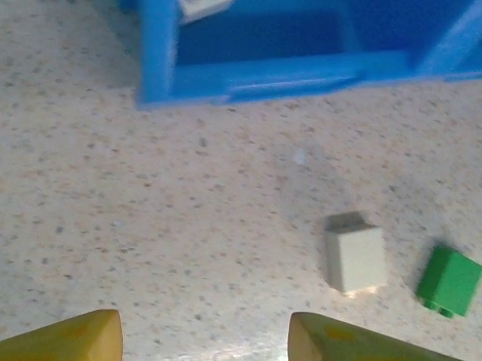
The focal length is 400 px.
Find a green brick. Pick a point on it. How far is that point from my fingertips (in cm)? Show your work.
Where the fingertips would meet: pixel (204, 332), depth ≈ 9.3 cm
Green brick: pixel (450, 282), depth ≈ 26.8 cm
Forward = object depth − fingertip depth = 26.8 − 9.3 = 17.5 cm
Right of the fingertips ≈ 16.9 cm
Down from the fingertips ≈ 3.1 cm
Straight-line distance = √(forward² + right² + down²) = √(17.5² + 16.9² + 3.1²) = 24.5 cm
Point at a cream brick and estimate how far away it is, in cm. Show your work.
Pixel: (355, 259)
Edges: (353, 225), (359, 291)
Span in pixels = √((359 − 353)² + (291 − 225)²) = 66 px
Actual span ≈ 4.1 cm
Distance = focal length × actual span / span in pixels = 400 × 4.1 / 66 = 24.8 cm
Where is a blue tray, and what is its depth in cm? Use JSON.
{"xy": [250, 79], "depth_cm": 18.6}
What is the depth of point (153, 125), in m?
0.230
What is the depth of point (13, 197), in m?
0.213
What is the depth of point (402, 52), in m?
0.202
